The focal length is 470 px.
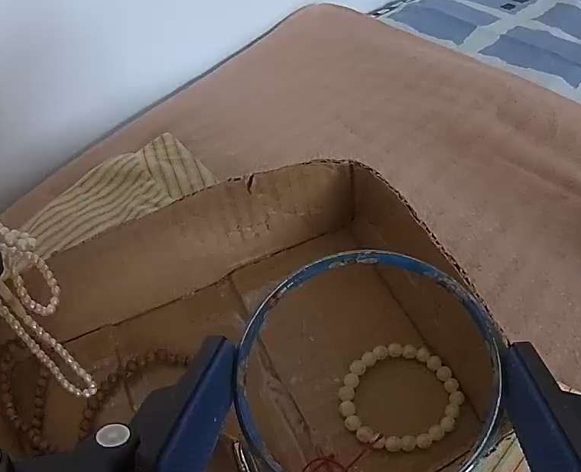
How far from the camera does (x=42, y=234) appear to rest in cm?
32.4

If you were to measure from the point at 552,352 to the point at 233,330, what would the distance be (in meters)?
0.179

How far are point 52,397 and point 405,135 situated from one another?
314 mm

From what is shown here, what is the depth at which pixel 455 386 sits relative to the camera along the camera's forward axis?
0.713 feet

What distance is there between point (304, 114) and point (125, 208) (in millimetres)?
166

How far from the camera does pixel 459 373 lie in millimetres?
215

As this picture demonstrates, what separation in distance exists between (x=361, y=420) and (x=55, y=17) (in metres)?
0.367

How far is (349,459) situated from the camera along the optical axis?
0.669 feet

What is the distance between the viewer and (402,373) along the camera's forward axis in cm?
22.9

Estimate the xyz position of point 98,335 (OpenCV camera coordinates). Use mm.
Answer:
(-116, 59, 261)

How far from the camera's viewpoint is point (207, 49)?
449 mm

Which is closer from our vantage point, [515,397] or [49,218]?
[515,397]

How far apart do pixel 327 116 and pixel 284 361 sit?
222 mm

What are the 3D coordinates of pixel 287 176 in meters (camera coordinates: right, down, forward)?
(-0.002, -0.032, 0.251)

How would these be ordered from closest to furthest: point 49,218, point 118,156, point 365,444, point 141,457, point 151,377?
point 141,457 → point 365,444 → point 151,377 → point 49,218 → point 118,156

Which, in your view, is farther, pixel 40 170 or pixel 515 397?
pixel 40 170

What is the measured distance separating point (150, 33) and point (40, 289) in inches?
10.69

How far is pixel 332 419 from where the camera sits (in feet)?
0.715

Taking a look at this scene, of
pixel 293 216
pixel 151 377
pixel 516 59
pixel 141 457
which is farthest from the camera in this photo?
pixel 516 59

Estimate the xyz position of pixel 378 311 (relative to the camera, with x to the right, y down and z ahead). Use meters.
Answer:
(0.048, 0.042, 0.254)

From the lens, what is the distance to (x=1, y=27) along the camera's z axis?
293 millimetres

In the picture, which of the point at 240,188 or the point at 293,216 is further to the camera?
the point at 293,216

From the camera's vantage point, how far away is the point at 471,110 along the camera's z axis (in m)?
0.374
